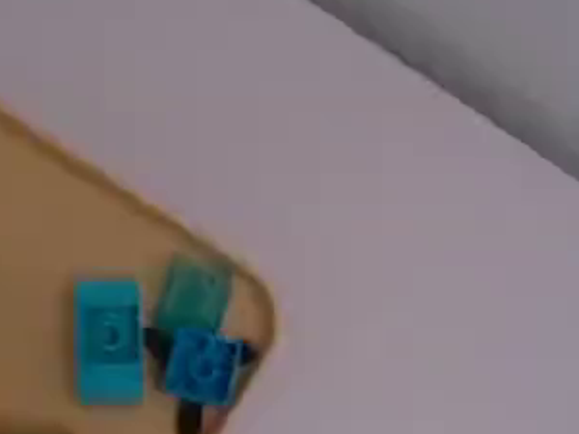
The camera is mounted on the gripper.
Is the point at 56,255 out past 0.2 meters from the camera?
Yes.
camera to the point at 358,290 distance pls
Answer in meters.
Approximately 0.419 meters.
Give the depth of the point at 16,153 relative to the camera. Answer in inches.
Approximately 15.6 inches.
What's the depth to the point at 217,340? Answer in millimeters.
Approximately 362 millimeters.
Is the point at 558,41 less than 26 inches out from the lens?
Yes.
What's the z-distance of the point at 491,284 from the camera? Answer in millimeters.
Approximately 440 millimeters.
